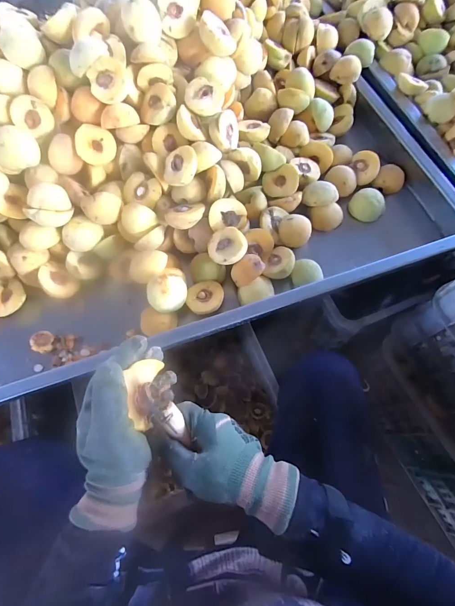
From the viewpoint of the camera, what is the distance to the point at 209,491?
11.41 inches

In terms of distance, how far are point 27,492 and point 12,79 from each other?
593 millimetres

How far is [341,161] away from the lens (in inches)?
24.18

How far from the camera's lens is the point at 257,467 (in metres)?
0.297

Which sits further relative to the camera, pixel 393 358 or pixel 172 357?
pixel 172 357

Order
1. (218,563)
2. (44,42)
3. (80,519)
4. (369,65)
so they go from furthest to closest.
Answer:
1. (369,65)
2. (44,42)
3. (218,563)
4. (80,519)

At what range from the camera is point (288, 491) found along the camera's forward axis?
0.929ft

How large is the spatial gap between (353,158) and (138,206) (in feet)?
1.348

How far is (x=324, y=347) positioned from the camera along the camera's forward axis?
0.834 m

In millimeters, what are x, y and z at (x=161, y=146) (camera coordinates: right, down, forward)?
(-109, -258, 524)

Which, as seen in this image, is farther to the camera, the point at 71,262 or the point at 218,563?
the point at 71,262

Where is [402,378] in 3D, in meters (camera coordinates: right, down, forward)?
(0.340, 0.147, 0.617)

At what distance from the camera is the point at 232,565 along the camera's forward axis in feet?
1.175

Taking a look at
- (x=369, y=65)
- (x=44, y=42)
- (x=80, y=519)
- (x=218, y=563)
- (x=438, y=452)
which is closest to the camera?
(x=80, y=519)

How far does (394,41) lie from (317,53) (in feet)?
0.570

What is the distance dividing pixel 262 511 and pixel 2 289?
52.3 centimetres

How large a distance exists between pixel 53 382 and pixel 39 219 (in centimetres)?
24.4

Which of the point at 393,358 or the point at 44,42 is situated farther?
the point at 393,358

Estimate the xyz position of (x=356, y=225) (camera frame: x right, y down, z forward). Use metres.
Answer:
(0.237, -0.143, 0.582)

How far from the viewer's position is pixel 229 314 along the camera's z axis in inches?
17.92

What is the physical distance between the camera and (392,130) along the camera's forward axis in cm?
59.9

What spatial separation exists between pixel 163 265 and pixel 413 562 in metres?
0.437

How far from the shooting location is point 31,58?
1.577ft
